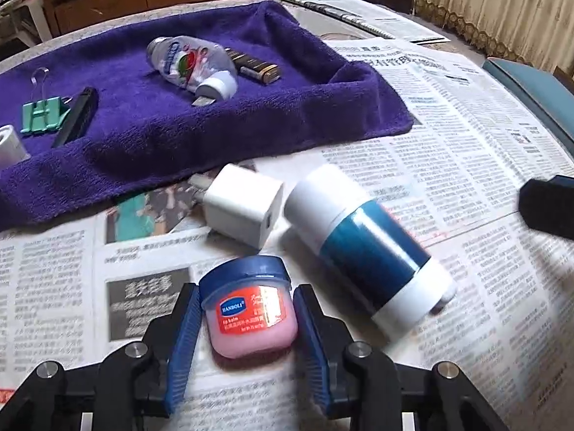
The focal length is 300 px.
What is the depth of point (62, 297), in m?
0.12
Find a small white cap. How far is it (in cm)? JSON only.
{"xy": [321, 200], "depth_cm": 11.7}
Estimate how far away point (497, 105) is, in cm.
24.9
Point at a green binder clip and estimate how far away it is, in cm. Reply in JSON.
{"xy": [44, 116], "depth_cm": 19.5}
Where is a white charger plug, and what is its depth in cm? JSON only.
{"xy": [241, 203], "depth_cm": 12.7}
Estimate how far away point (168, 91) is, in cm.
22.3
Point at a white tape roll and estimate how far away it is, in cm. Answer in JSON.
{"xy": [3, 149], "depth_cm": 15.3}
